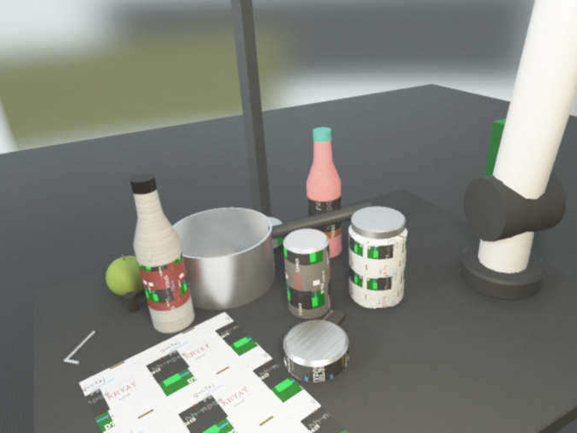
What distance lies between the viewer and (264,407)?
0.542 m

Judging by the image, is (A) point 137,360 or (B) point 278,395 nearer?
(B) point 278,395

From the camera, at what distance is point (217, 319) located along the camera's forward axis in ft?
2.278

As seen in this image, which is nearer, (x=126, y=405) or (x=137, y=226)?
(x=126, y=405)

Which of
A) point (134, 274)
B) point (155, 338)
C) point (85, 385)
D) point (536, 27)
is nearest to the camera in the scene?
point (536, 27)

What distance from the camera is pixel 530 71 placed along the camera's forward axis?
54.8cm

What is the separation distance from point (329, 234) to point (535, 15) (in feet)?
1.479

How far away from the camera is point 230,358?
618mm

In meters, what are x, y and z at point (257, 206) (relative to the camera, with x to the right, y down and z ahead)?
(-0.158, -0.050, 2.324)

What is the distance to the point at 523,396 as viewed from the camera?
522mm

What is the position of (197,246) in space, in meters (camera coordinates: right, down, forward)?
(-0.162, 0.053, 0.827)

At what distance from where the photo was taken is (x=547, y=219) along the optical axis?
2.101ft

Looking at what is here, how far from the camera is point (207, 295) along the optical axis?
2.308 feet

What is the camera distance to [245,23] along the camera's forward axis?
1.893 metres

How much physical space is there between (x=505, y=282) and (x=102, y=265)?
7.569ft

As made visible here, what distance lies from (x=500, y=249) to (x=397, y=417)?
0.312m

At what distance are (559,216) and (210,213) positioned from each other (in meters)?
0.565
